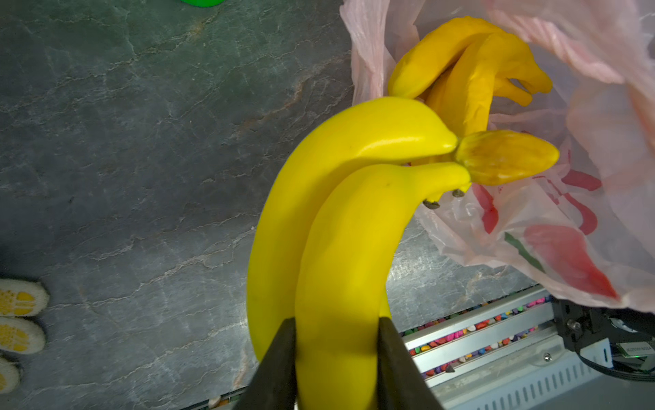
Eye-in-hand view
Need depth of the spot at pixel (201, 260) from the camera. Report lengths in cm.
23.2 cm
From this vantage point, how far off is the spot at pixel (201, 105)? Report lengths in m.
0.231 m
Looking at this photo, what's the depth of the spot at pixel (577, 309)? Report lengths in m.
0.287 m
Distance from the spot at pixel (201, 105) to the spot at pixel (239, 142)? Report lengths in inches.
2.0 in
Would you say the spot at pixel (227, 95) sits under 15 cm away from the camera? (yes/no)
No
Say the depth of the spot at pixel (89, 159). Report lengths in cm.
21.7 cm
